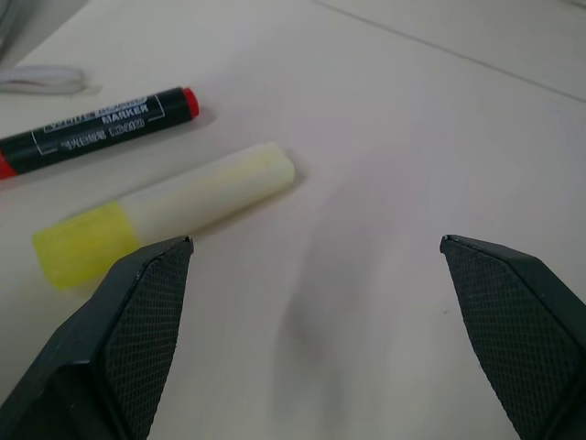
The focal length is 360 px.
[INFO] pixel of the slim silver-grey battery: Not in view.
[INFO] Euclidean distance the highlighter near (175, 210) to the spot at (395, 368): 4.2 inches.
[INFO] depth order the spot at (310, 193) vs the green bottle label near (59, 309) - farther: Green bottle label not visible.
